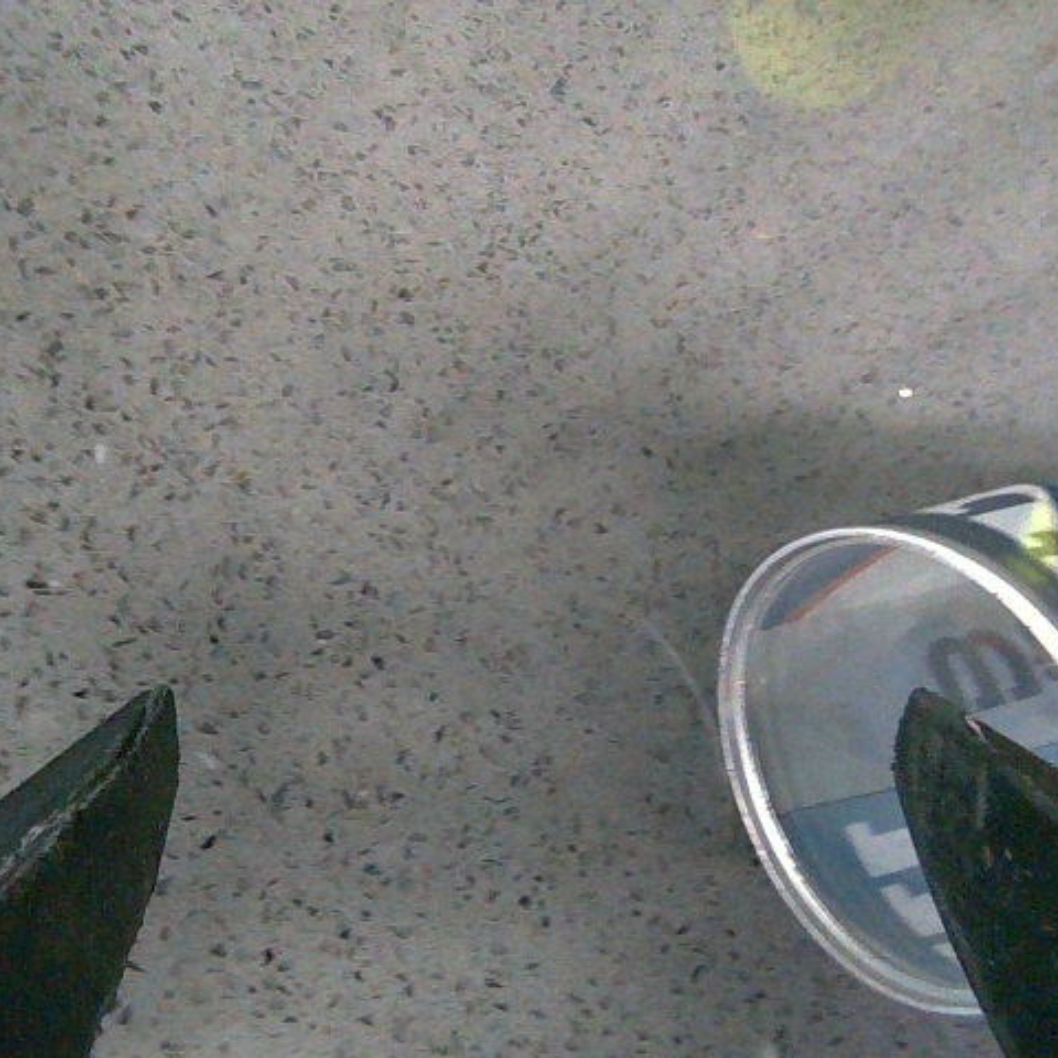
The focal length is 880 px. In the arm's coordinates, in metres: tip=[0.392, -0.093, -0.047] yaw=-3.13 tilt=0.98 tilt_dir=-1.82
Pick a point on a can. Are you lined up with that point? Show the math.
Can: pixel (1054, 633)
Going straight down, the gripper lands at: (384, 784)
Offset right in the picture ≈ 0.074 m
Offset up in the picture ≈ 0.016 m
Picture right, in the arm's axes = (cos(yaw), sin(yaw)) = (cos(-3.13), sin(-3.13)) = (-1.000, -0.012)
Picture up, in the arm's axes = (-sin(yaw), cos(yaw)) = (0.012, -1.000)
Move = offset right × picture right + offset up × picture up = 0.074 × (-1.000, -0.012) + 0.016 × (0.012, -1.000) = (-0.074, -0.017) m
Goal = tip + move = (0.392, -0.093) + (-0.074, -0.017) = (0.318, -0.110) m
Length of the move = √((-0.074)² + (-0.017)²) = 0.076 m
Lined up (within 0.02 m)? 0.076 ≥ 0.02, so no
